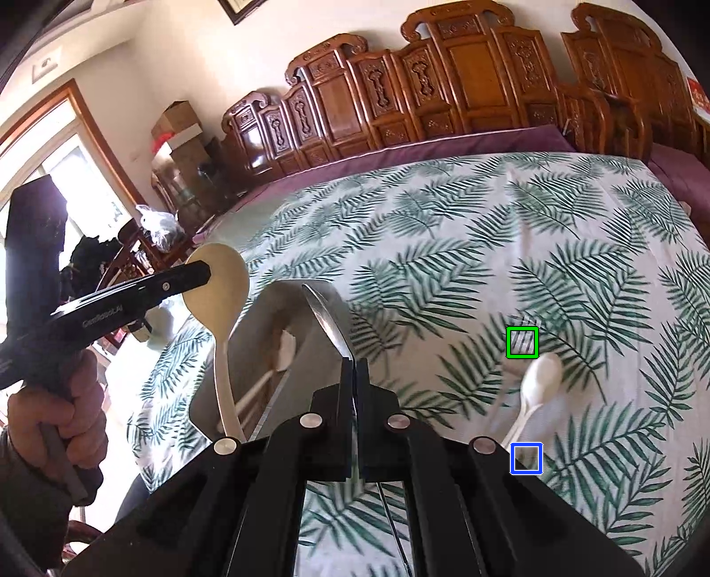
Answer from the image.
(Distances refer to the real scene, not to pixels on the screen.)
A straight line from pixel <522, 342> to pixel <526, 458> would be 10.5 cm long.
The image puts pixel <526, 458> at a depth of 14.7 cm.
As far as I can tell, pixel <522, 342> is 21.2 cm from the camera.
